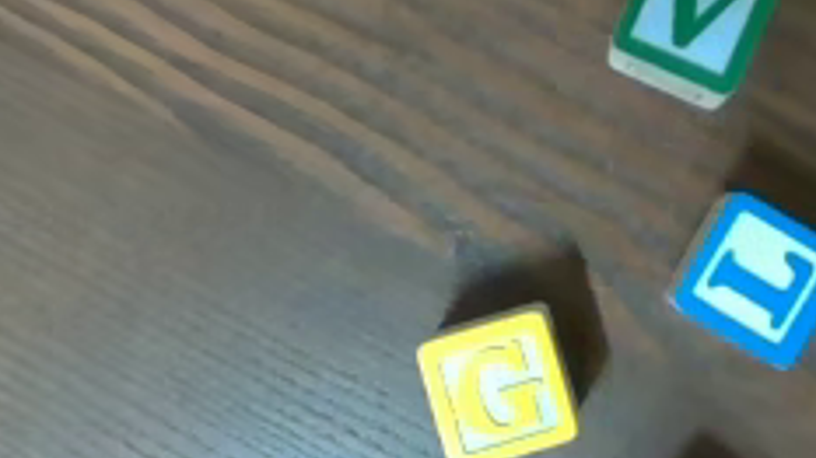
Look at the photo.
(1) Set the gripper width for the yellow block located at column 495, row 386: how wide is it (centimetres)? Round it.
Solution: 3 cm
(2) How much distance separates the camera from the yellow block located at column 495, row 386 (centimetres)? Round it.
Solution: 26 cm
